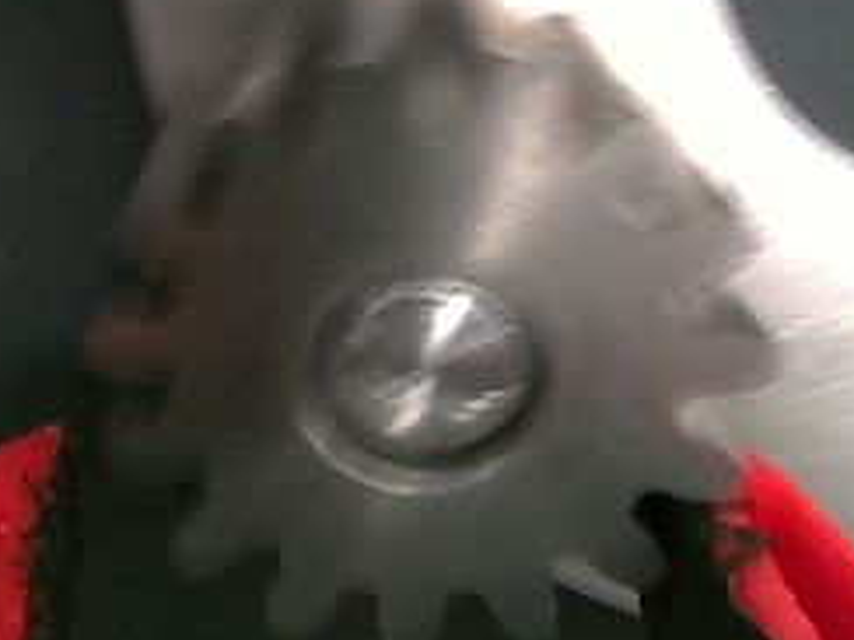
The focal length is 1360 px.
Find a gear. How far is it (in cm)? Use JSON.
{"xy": [428, 320], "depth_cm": 8.0}
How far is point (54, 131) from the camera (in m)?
0.12
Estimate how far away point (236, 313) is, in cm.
8.1
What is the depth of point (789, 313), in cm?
11.4
